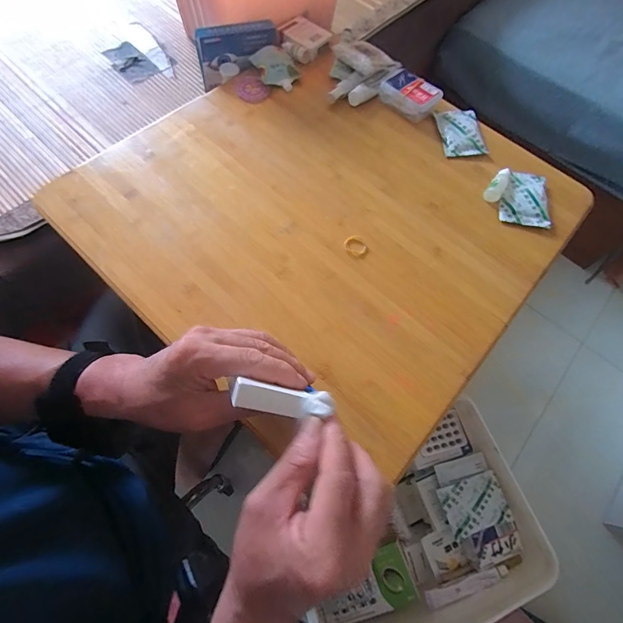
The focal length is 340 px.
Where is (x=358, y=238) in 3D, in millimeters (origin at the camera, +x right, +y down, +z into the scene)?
(62, -97, 445)

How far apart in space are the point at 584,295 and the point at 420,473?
963 mm

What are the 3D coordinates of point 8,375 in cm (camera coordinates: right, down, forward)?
(-24.8, 5.2, 27.4)

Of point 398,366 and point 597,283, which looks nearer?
point 398,366

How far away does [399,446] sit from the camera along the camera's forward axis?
34.7cm

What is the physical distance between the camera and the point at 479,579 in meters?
0.481

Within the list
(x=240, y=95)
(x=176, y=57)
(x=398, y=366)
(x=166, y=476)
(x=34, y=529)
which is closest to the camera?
(x=34, y=529)

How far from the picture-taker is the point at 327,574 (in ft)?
0.623

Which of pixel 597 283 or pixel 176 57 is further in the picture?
pixel 597 283

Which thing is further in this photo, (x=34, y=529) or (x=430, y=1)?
(x=430, y=1)

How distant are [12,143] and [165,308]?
437mm

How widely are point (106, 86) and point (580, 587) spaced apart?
4.956 ft

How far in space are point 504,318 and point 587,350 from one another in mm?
1035

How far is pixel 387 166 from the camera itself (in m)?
0.507

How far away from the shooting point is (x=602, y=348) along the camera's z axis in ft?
3.675

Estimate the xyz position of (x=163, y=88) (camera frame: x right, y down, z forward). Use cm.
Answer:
(-27.3, -41.1, 61.7)

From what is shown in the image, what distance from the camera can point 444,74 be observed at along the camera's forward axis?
0.956 metres

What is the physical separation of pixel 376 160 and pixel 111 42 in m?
0.579

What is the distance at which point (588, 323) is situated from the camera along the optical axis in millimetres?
1065

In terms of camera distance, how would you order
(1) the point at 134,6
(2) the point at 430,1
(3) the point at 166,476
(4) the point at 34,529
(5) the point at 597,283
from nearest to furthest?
(4) the point at 34,529 < (3) the point at 166,476 < (1) the point at 134,6 < (2) the point at 430,1 < (5) the point at 597,283

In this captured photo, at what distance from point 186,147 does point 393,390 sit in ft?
1.464

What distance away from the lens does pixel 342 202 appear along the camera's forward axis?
18.47 inches

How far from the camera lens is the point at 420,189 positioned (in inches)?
19.38
